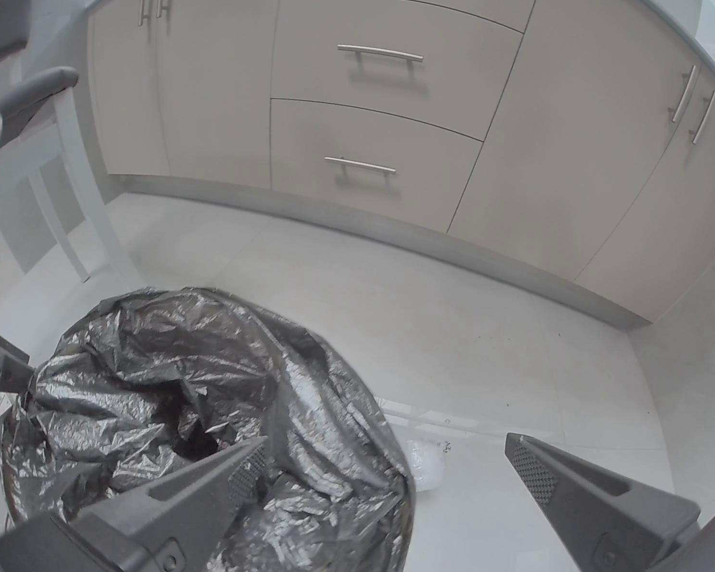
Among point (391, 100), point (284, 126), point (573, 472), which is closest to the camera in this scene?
point (573, 472)

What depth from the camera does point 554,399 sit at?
396mm

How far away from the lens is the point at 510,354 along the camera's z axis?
18.51 inches

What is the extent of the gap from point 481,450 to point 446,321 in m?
0.274

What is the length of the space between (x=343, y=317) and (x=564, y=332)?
2.002ft

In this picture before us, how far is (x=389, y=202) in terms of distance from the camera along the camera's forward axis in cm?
56.2

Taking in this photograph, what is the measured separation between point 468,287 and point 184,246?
2.496ft

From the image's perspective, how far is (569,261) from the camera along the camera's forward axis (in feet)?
1.624

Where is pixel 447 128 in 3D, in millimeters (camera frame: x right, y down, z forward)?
(166, -307, 422)

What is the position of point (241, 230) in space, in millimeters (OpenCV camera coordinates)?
(-325, -159, 670)

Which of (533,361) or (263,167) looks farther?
(263,167)

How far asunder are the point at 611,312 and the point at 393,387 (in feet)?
2.700

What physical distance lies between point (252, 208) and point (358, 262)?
0.397 meters

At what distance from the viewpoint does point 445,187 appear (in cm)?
50.0

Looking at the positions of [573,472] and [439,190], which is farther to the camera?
[439,190]

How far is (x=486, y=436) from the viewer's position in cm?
33.9

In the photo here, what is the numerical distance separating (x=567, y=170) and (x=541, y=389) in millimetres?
462

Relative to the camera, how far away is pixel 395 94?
0.408m

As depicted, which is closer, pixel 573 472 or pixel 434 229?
pixel 573 472

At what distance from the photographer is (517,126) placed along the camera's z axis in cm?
37.2

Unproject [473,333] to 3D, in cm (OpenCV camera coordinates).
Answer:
(25.6, 10.1, 50.4)

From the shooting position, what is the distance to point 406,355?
0.444 m

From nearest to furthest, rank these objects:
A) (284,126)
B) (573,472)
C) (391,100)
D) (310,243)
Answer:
1. (573,472)
2. (391,100)
3. (284,126)
4. (310,243)
